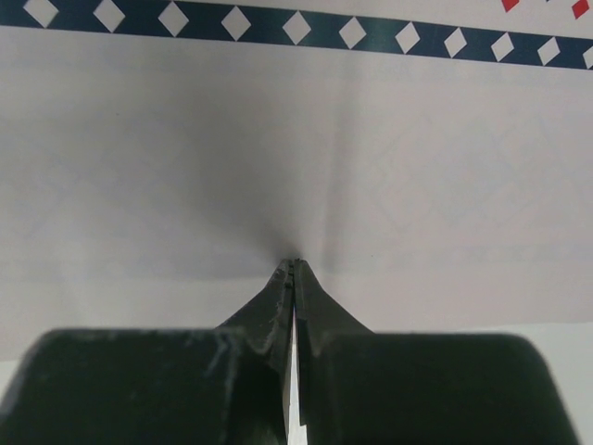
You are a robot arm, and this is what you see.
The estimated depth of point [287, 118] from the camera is 0.125 m.
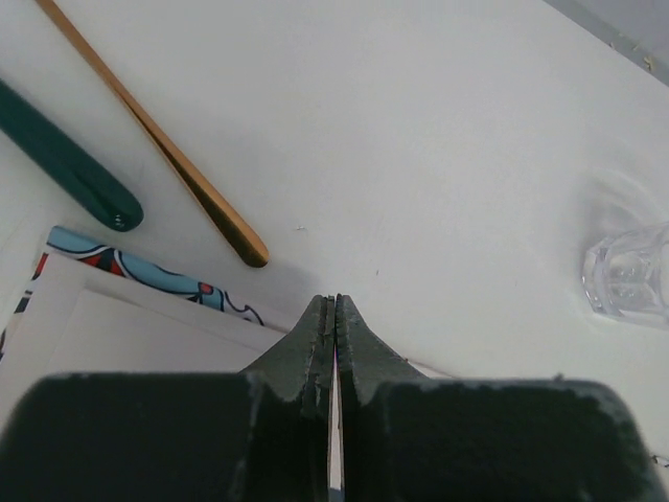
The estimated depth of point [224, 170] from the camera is 0.171 m.
